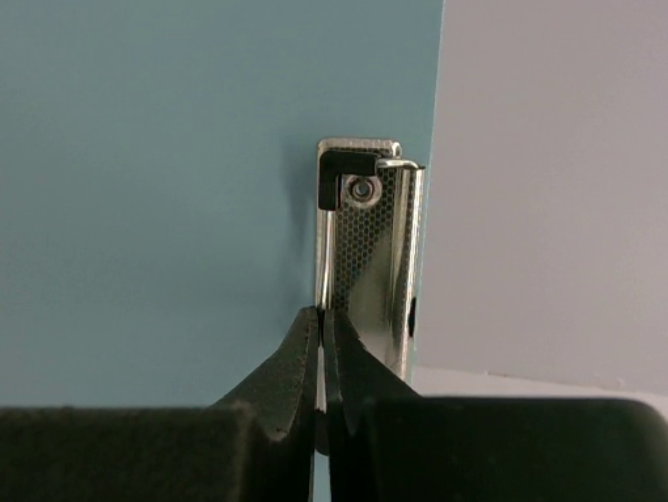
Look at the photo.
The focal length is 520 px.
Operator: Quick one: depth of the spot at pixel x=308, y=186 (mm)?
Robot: 143 millimeters
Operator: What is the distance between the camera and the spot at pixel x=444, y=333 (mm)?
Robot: 451 millimeters
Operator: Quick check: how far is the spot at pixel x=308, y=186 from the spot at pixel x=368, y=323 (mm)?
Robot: 41 millimeters
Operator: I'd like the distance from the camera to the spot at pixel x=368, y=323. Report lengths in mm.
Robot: 142 millimeters
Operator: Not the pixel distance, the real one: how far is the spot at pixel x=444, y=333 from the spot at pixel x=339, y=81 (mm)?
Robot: 352 millimeters
